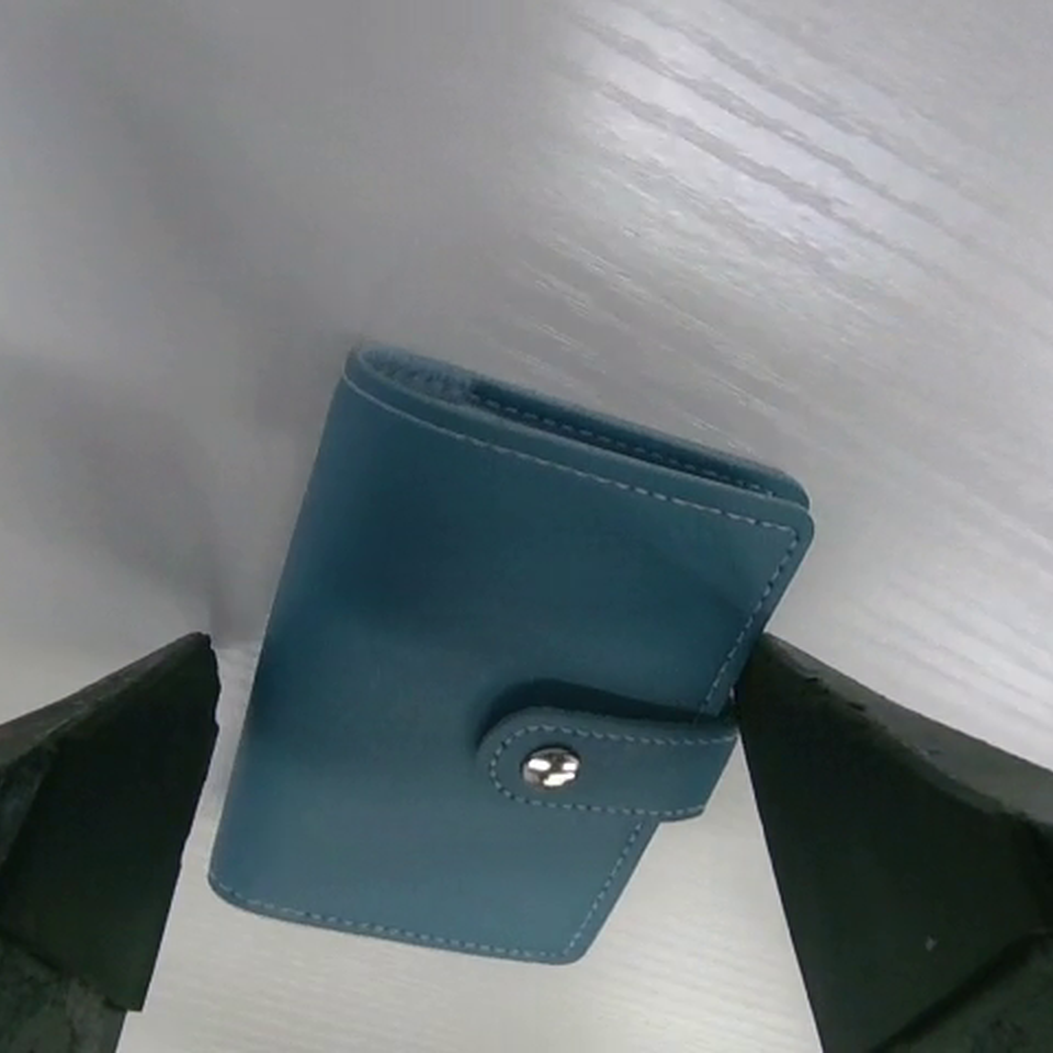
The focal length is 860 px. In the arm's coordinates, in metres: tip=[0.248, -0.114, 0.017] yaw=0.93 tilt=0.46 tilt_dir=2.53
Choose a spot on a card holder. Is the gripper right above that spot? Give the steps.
Card holder: at (457, 659)
Going straight down, the gripper lands at: (478, 650)
Offset right in the picture ≈ -0.002 m
Offset up in the picture ≈ 0.011 m
Picture right, in the arm's axes = (cos(yaw), sin(yaw)) = (cos(0.93), sin(0.93)) = (0.598, 0.802)
Picture up, in the arm's axes = (-sin(yaw), cos(yaw)) = (-0.802, 0.598)
Move = offset right × picture right + offset up × picture up = -0.002 × (0.598, 0.802) + 0.011 × (-0.802, 0.598) = (-0.010, 0.005) m
Target = tip + move = (0.248, -0.114) + (-0.010, 0.005) = (0.238, -0.109) m
Distance to move = √((-0.010)² + 0.005²) = 0.011 m
Lined up (within 0.02 m)? 0.011 < 0.02, so yes
